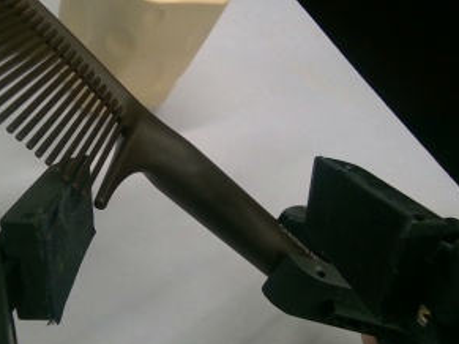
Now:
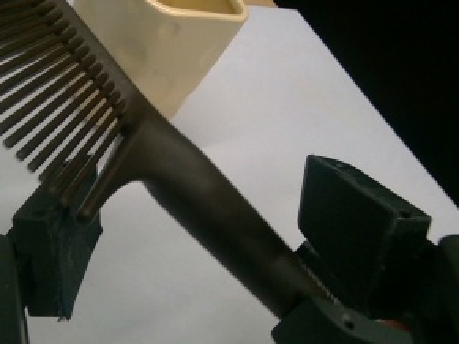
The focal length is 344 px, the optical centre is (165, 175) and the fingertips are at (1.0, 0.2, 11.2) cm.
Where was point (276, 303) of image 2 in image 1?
[263, 263]
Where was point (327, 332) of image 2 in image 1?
[304, 282]
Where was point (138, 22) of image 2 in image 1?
[124, 11]
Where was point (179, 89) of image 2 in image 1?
[168, 73]
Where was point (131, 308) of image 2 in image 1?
[133, 281]
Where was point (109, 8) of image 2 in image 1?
out of view
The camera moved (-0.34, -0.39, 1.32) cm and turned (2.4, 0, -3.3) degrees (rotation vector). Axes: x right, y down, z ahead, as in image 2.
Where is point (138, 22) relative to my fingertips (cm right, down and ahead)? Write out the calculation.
In image 1: (124, 11)
Lens distortion: small
Without the rotation = (124, 11) rotated by (-2.4, 0, 3.3) degrees = (134, 26)
Parallax in x = 134 − 138 = -4 px, too small to triangulate
Estimated depth ≈ 17.6 cm
Right of the camera = (x − centre x) × depth / focal length = (138 − 165) × 17.6 / 344 = -1.4 cm
Down from the camera = (y − centre y) × depth / focal length = (22 − 175) × 17.6 / 344 = -7.8 cm
Offset = (right, down, depth) − fingertips = (-1.4, -7.8, 17.6) − (1.0, 0.2, 11.2) = (-2.4, -8.0, 6.4) cm
Between the fingers? no
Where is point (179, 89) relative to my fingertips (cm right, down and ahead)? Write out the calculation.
In image 1: (168, 73)
Lens distortion: small
Without the rotation = (168, 73) rotated by (-2.4, 0, 3.3) degrees = (173, 89)
Parallax in x = 173 − 179 = -6 px, too small to triangulate
Estimated depth ≈ 23.7 cm
Right of the camera = (x − centre x) × depth / focal length = (179 − 165) × 23.7 / 344 = 1.0 cm
Down from the camera = (y − centre y) × depth / focal length = (89 − 175) × 23.7 / 344 = -5.9 cm
Offset = (right, down, depth) − fingertips = (1.0, -5.9, 23.7) − (1.0, 0.2, 11.2) = (0.0, -6.1, 12.5) cm
Between the fingers? no
